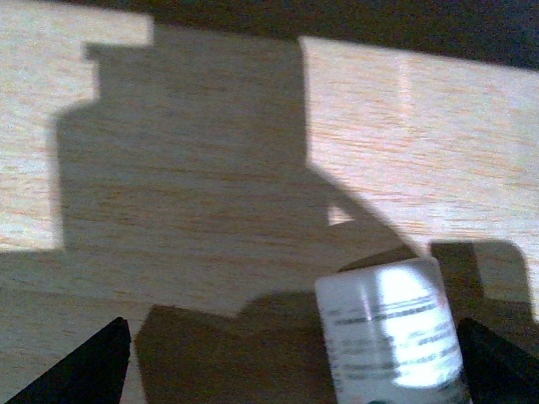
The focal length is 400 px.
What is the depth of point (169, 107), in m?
0.112
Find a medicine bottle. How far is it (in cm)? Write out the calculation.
Position in the image: (393, 350)
Endpoints: (334, 386), (462, 365)
Apparent size = √((462 − 334)² + (386 − 365)²) = 130 px
True size ≈ 2.9 cm
Distance = focal length × true size / apparent size = 400 × 2.9 / 130 = 8.9 cm
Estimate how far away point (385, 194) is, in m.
0.112
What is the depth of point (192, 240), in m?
0.109
